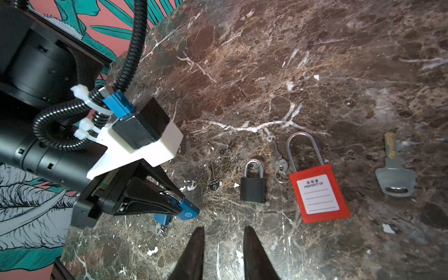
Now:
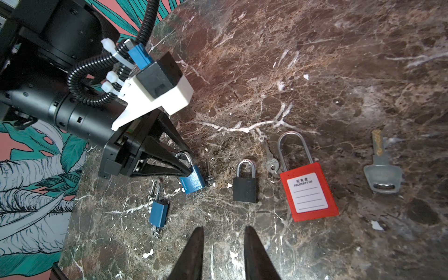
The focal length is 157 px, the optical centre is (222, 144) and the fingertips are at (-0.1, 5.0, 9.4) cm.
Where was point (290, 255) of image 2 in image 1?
[298, 256]
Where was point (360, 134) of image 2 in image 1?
[372, 137]
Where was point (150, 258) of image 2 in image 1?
[155, 255]
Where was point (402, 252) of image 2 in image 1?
[413, 256]
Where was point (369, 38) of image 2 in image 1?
[382, 39]
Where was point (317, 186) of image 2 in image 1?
[328, 188]
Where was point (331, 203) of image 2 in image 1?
[343, 205]
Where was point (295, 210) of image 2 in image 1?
[305, 211]
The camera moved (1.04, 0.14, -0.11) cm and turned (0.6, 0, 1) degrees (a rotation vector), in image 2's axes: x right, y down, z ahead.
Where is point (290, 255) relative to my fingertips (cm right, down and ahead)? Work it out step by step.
Same point in image 1: (298, 256)
Lens distortion: small
With the camera's turn undone = (298, 256) rotated by (-0.6, 0, -1) degrees = (301, 257)
Shift in x = 301 - 290 = 11 px
Pixels from centre = 301 - 222 = 79 px
Depth = (focal length · move right - pixels from centre · move ahead) / shift = (157 · 1.04 - 79 · (-0.11)) / 11 = (163.28 - (-8.69)) / 11 = 171.97 / 11 = 15.6 cm
Right of the camera ≈ 6.8 cm
Down from the camera ≈ 10.3 cm
From the fingertips = (right, down, depth) - fingertips = (6.8, 10.3, 15.6) - (-0.1, 5.0, 9.4) = (6.9, 5.3, 6.2) cm
Is that point where the fingertips would close? no
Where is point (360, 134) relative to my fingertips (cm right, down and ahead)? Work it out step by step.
Same point in image 1: (372, 137)
Lens distortion: small
With the camera's turn undone = (372, 137) rotated by (-0.6, 0, -1) degrees = (372, 136)
Shift in x = 372 - 360 = 12 px
Pixels from centre = 372 - 222 = 150 px
Depth = (focal length · move right - pixels from centre · move ahead) / shift = (157 · 1.04 - 150 · (-0.11)) / 12 = (163.28 - (-16.5)) / 12 = 179.78 / 12 = 15.0 cm
Right of the camera = (x - centre x) · depth / focal length = (360 - 222) · 15.0 / 157 = 13.2 cm
Down from the camera = (y - centre y) · depth / focal length = (134 - 144) · 15.0 / 157 = -1.0 cm
From the fingertips = (right, down, depth) - fingertips = (13.2, -1.0, 15.0) - (-0.1, 5.0, 9.4) = (13.3, -6.0, 5.6) cm
Is that point where the fingertips would close? no
